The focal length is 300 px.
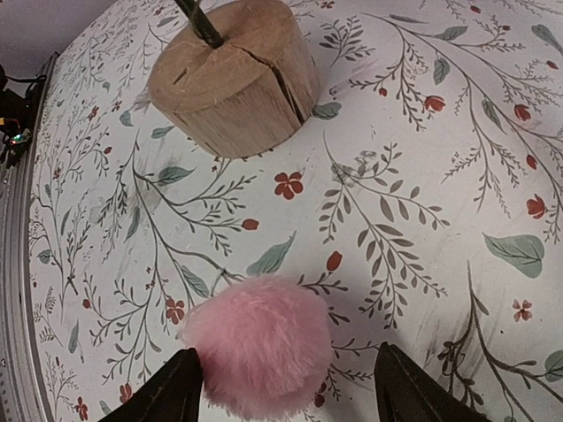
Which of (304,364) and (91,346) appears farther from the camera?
(91,346)

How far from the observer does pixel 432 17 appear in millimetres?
163

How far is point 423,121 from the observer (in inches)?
5.65

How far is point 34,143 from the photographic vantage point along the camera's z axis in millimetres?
329

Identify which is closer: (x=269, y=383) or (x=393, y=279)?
(x=269, y=383)

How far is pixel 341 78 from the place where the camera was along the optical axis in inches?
6.72

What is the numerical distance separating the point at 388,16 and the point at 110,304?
28.2 centimetres

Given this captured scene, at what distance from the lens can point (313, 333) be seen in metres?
0.10

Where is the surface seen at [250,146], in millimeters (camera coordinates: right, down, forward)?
(-17, -36, 164)

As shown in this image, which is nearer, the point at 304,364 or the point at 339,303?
the point at 304,364

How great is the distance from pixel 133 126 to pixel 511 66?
28.6 centimetres

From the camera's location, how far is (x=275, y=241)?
0.497 feet

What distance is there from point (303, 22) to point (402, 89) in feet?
0.34

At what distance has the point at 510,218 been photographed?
4.45 inches

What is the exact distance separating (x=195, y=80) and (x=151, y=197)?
0.295 feet

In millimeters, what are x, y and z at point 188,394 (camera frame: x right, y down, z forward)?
(-31, 61, 85)

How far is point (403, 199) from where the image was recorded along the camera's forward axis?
0.444 feet
